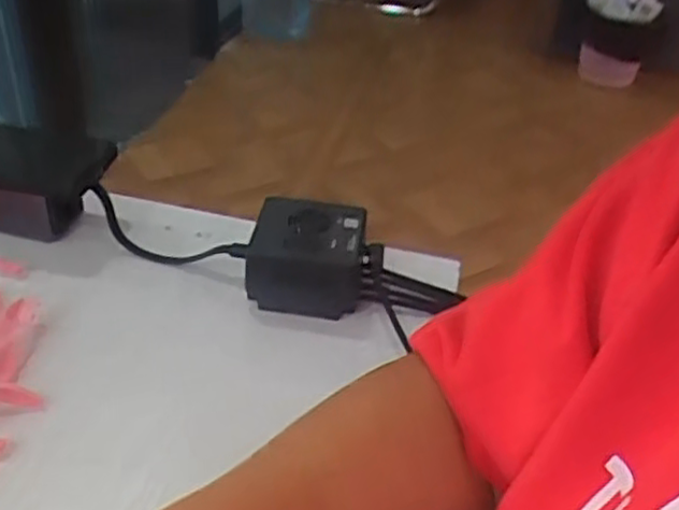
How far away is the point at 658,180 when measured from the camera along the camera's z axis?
0.941 feet

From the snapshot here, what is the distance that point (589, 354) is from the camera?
0.28m

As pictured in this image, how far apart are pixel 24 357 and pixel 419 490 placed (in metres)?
0.27

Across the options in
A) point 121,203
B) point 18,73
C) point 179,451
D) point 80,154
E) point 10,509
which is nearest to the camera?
point 10,509

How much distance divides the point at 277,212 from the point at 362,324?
0.10 meters

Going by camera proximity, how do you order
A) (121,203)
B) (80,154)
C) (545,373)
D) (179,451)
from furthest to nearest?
(80,154), (121,203), (179,451), (545,373)

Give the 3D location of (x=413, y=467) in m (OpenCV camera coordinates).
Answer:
(0.033, 0.095, 0.336)

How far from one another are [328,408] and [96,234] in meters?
0.30

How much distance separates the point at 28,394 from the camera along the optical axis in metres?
0.44

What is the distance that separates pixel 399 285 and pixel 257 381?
134mm

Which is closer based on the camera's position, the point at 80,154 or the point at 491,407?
the point at 491,407

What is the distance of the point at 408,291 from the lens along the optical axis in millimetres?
560

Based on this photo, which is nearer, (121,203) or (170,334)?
(170,334)

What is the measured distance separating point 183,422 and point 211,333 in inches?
2.78

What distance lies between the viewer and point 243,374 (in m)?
0.49

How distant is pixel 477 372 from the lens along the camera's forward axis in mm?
335

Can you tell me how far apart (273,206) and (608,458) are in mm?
335

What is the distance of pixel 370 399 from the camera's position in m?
0.36

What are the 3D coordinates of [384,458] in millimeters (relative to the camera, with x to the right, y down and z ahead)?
(20, 90, 334)

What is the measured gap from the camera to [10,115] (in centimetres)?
121.8

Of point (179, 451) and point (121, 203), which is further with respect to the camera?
point (121, 203)

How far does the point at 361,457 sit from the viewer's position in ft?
1.09

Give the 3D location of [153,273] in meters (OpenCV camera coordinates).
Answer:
(-0.137, 0.014, 0.546)
